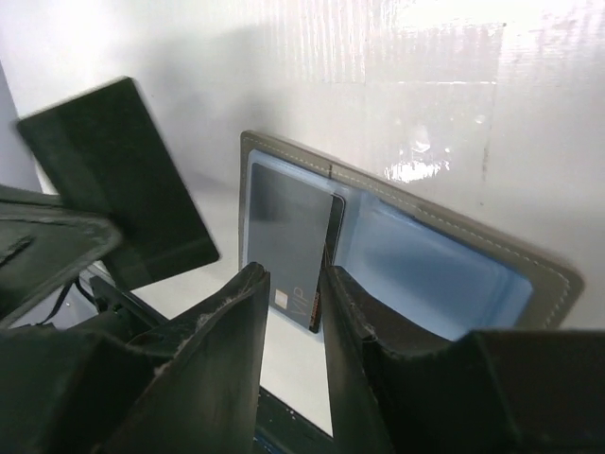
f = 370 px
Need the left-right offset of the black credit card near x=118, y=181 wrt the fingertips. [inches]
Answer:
Relative to the jaws, the side-to-side position of the black credit card near x=118, y=181 is 3 inches to the left.
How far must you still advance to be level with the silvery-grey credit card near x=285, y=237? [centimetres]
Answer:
Counting only the direction the gripper points, the silvery-grey credit card near x=285, y=237 is ahead of the jaw tips by 4 centimetres.
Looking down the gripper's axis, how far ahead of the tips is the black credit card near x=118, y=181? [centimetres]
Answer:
Moving straight along its axis, the tool tip reaches the level of the black credit card near x=118, y=181 after 3 centimetres.
